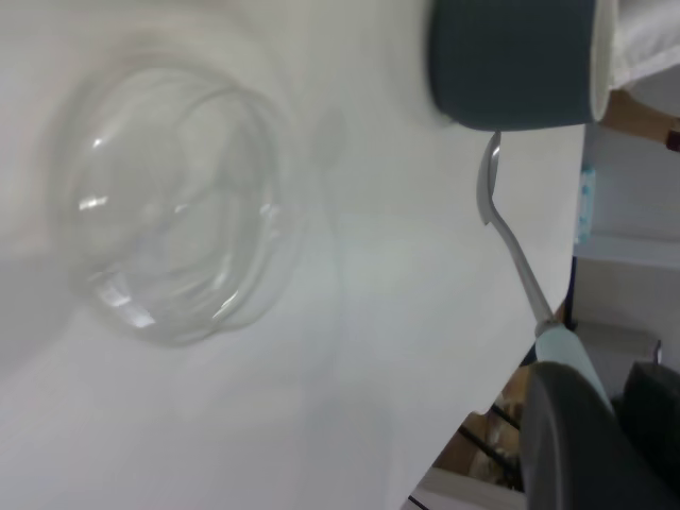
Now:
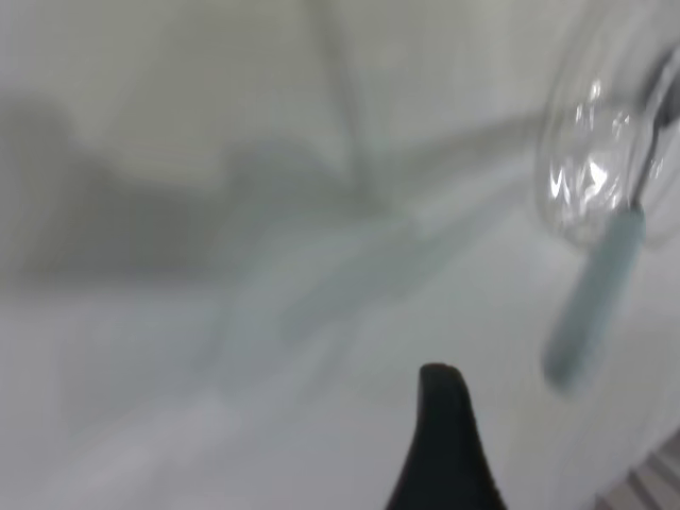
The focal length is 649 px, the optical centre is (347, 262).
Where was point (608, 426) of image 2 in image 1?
[327, 486]
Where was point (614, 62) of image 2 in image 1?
[187, 133]
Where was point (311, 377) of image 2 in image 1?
out of view
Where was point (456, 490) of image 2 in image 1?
on the gripper
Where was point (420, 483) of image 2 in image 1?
on the gripper
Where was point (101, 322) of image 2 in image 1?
out of view
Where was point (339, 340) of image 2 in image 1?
out of view
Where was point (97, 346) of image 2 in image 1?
out of view
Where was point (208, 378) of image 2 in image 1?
out of view
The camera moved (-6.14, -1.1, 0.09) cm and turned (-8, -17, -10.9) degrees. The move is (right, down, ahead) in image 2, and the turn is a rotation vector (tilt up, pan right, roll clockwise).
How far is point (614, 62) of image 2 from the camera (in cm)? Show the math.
Match in image 1: (187, 133)
Lens distortion: small
Without the rotation = (187, 133) rotated by (8, 17, 10.9) degrees = (416, 29)
Shift in x = 416 - 614 = -198 px
Pixels from centre = 416 - 347 = 69 px
Depth = (focal length × move right - pixels from centre × move ahead) / shift = (649 × (-6.14) - 69 × 0.09) / (-198) = (-3984.86 - 6.21) / (-198) = -3991.07 / (-198) = 20.2 cm
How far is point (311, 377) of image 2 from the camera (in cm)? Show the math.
Match in image 1: out of view, so can't triangulate
Estimated depth ≈ 17.1 cm
